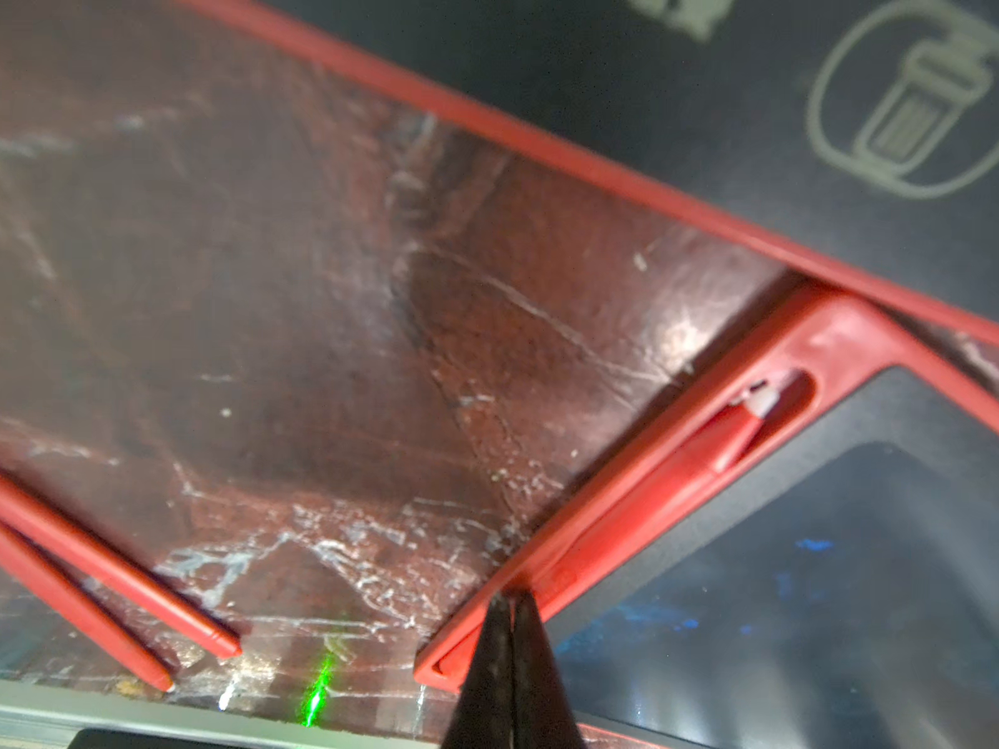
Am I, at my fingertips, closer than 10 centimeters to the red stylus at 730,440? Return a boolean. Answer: true
